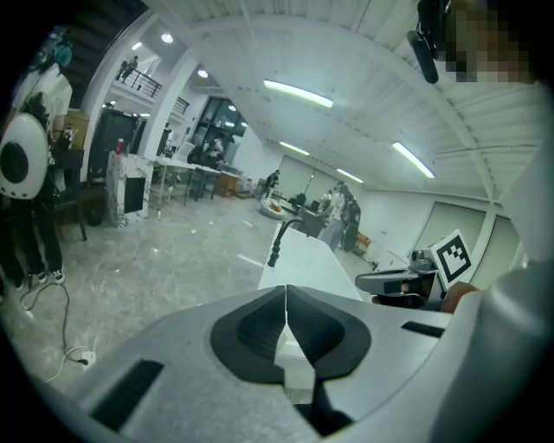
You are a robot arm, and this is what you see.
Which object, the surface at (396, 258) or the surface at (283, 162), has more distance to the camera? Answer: The surface at (283, 162), by depth.
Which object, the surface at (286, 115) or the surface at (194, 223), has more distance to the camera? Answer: The surface at (286, 115), by depth.
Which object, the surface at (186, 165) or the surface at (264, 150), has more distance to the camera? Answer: The surface at (264, 150), by depth.
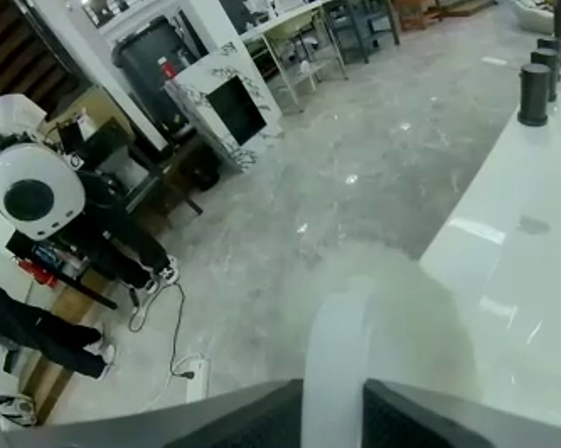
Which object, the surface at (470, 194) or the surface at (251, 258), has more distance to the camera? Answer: The surface at (251, 258), by depth.
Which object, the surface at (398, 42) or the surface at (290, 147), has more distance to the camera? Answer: The surface at (398, 42), by depth.
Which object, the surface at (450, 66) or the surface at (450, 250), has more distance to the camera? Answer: The surface at (450, 66), by depth.
